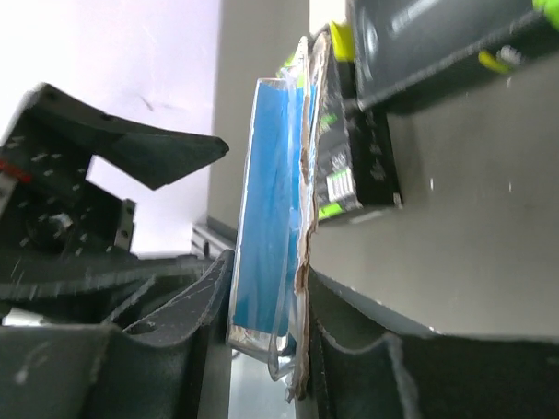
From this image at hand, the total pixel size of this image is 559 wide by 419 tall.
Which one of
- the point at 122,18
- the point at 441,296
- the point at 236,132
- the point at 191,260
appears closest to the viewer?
the point at 191,260

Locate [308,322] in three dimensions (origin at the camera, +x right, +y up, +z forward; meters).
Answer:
(0.007, -0.026, 0.084)

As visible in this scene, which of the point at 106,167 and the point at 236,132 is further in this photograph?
the point at 106,167

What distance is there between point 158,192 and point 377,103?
2.057 feet

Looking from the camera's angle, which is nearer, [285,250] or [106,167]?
[285,250]

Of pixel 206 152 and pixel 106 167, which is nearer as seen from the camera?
pixel 206 152

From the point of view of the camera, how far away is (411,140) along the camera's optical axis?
1.044 ft

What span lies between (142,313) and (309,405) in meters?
0.149

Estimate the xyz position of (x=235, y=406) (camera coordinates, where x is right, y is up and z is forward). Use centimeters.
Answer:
(-7.7, -34.4, 62.6)

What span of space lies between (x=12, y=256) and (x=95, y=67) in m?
0.664

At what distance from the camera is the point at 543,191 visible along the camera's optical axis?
22.8 cm

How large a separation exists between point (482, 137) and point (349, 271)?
18.5cm

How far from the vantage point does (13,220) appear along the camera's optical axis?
0.198m

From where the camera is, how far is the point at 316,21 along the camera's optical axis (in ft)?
1.272

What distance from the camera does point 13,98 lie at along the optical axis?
647 millimetres

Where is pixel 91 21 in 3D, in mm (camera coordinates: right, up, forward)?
(-366, 366, 688)

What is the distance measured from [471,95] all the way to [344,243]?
0.615 feet

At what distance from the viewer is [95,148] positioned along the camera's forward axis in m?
0.241

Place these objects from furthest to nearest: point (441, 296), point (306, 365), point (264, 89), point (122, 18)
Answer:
point (122, 18) → point (441, 296) → point (264, 89) → point (306, 365)

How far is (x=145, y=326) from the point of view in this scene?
0.074 metres

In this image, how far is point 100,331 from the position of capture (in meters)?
0.036

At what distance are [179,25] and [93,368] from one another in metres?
0.863

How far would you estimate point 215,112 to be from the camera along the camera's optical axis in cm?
75.3
